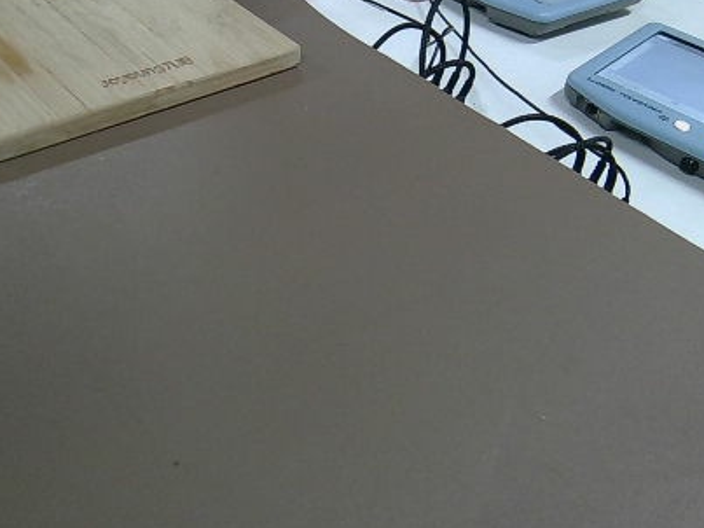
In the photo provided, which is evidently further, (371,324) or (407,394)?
(371,324)

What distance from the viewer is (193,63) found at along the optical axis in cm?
55.5

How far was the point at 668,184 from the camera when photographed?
2.440 feet

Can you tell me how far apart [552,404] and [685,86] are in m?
0.551

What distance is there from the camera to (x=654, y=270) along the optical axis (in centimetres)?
49.1

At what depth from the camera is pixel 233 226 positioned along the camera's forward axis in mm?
463

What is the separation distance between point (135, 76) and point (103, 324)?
210mm

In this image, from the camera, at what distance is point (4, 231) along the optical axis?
431 millimetres

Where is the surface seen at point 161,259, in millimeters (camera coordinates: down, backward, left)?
(-2, -434, 103)

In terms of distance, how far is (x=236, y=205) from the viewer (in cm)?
47.7

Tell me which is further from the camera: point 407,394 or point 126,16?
point 126,16

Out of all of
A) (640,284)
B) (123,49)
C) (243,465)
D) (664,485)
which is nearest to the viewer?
(243,465)

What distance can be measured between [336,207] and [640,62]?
518 mm

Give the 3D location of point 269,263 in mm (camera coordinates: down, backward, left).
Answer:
(-1, -445, 46)

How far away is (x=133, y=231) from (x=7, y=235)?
0.067 meters

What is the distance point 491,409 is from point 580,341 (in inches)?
2.97

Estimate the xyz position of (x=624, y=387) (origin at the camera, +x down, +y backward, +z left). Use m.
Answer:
(0.062, -0.420, -0.138)

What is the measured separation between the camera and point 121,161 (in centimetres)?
49.1

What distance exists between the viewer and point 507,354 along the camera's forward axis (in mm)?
423

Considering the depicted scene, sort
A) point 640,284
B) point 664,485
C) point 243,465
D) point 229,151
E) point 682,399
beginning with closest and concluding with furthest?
1. point 243,465
2. point 664,485
3. point 682,399
4. point 640,284
5. point 229,151

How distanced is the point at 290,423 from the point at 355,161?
0.213m

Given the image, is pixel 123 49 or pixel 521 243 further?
pixel 123 49

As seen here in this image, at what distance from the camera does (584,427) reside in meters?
0.397
